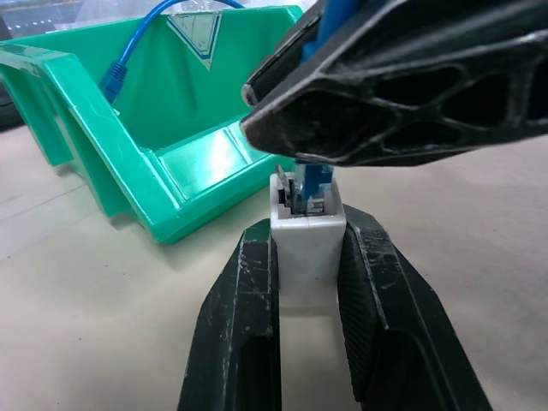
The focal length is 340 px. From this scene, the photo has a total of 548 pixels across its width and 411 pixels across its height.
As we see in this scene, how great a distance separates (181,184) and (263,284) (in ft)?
0.171

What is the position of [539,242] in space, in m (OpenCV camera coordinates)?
(0.091, 0.012, 0.115)

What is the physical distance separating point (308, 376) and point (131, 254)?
0.287ft

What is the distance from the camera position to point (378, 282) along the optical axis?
63mm

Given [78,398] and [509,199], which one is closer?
[78,398]

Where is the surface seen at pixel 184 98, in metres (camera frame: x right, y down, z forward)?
(-0.057, -0.069, 0.214)

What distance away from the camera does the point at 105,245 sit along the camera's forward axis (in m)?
0.140

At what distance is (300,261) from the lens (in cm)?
8.3

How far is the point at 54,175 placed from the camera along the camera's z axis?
19.8 centimetres

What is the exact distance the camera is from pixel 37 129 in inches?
6.52

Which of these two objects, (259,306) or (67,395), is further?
(67,395)

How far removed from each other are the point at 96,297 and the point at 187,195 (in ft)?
0.173

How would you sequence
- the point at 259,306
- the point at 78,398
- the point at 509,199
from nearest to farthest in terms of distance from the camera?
the point at 259,306
the point at 78,398
the point at 509,199

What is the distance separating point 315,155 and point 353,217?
29 mm

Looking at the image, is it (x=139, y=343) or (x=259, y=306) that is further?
(x=139, y=343)

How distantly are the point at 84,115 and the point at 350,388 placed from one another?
102 millimetres

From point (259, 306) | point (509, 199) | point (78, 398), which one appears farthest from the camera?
point (509, 199)

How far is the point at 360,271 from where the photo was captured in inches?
2.61

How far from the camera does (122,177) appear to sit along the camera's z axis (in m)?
0.097

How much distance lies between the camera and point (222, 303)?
0.062 metres

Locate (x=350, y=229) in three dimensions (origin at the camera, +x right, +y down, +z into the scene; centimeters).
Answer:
(1.8, 0.5, 7.8)

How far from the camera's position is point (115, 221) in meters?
0.153
